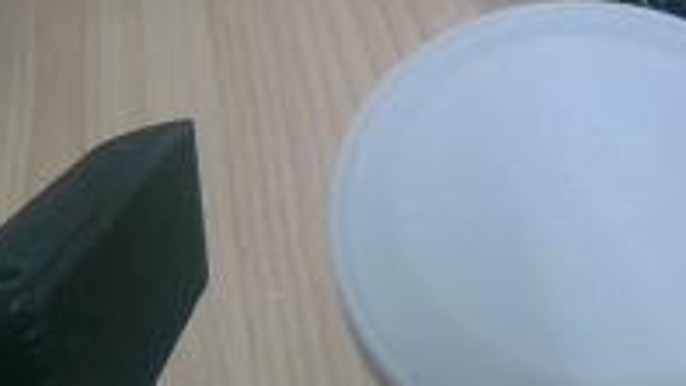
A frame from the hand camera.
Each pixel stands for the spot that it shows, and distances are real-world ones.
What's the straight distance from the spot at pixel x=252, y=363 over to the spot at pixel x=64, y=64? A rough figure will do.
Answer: 17 cm
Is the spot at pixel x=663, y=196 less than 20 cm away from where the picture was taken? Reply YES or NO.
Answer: YES
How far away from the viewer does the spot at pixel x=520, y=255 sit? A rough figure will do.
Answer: 8 cm
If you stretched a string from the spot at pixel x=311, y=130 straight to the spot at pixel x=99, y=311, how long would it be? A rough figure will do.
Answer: 22 cm
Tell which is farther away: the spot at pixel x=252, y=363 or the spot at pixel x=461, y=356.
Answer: the spot at pixel x=252, y=363
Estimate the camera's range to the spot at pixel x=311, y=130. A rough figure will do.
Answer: 30 cm
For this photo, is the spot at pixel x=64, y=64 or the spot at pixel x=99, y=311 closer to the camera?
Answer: the spot at pixel x=99, y=311
